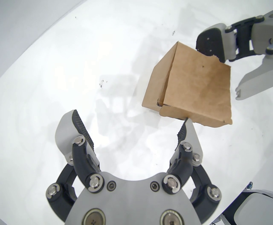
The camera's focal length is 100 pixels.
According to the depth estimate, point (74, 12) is 16.9 centimetres from the camera.
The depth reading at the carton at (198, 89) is 11.0 centimetres.
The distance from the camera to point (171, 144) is 21.1 centimetres.
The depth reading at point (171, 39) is 19.5 centimetres.
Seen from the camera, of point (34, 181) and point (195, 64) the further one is point (34, 181).
